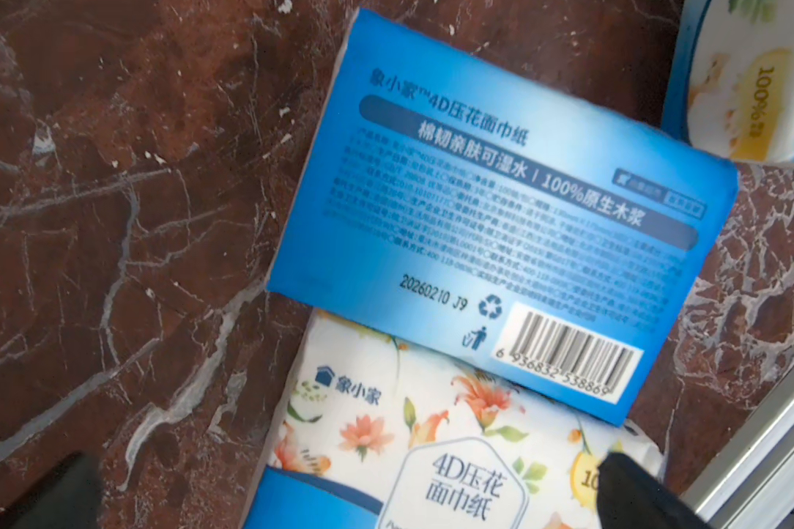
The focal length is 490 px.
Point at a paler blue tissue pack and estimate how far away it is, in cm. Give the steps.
Position in the image: (505, 224)
Edge pixels: (312, 147), (685, 297)
Size in pixels = sqrt((685 - 312)^2 + (297 - 147)^2) = 402 px
Physical size ≈ 12.7 cm
Distance from the camera = focal length * physical size / size in pixels = 490 * 12.7 / 402 = 15.5 cm
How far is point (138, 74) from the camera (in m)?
0.218
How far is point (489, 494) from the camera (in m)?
0.165
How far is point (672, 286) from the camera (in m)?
0.157
